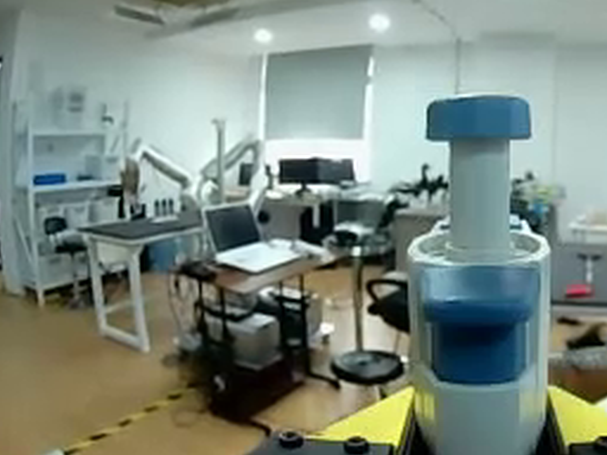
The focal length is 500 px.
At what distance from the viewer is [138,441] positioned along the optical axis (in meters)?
2.136

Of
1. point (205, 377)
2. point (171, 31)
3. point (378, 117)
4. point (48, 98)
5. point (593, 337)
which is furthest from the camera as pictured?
point (378, 117)

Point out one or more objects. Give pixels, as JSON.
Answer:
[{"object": "pipette", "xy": [480, 418]}]

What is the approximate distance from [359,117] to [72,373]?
4.145 metres

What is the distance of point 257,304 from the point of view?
3.190 metres

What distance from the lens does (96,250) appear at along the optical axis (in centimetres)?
345.5

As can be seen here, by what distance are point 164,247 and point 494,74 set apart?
395.1cm

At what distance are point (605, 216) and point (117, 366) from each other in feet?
11.934

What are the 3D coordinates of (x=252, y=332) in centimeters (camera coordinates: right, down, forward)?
(-30.1, 57.2, 275.3)

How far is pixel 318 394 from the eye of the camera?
255.1 cm

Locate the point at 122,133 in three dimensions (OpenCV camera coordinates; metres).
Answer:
(-1.973, -0.921, 5.041)

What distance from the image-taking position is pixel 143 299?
14.115 feet

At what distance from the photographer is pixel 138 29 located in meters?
5.080

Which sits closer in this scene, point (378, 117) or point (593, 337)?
point (593, 337)

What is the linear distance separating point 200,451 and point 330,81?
4691 mm

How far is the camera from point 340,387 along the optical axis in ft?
8.564

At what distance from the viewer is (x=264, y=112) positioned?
20.916 feet

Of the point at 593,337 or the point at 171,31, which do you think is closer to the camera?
the point at 593,337
